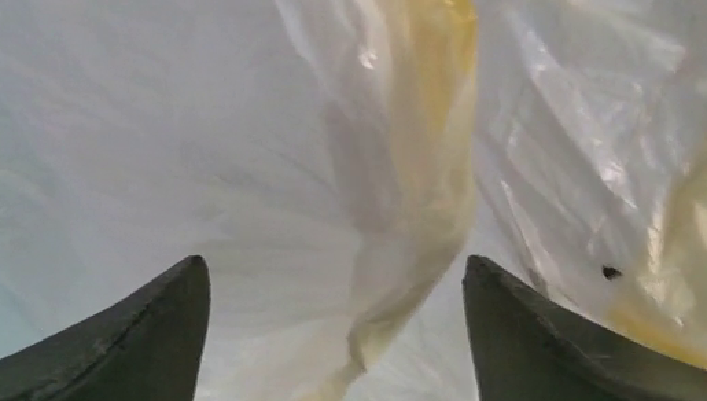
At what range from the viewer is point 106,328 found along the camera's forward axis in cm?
9.7

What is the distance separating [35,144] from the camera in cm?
33.2

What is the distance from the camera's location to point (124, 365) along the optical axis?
0.092 m

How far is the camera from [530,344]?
0.321ft

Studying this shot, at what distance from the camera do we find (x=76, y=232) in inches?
14.21

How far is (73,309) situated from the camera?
36.2 cm

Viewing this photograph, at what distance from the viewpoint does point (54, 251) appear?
1.187ft

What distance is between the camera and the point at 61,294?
362 millimetres

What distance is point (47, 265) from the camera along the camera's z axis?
0.361 meters

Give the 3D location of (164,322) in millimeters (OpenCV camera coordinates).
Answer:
(-36, 23, 110)
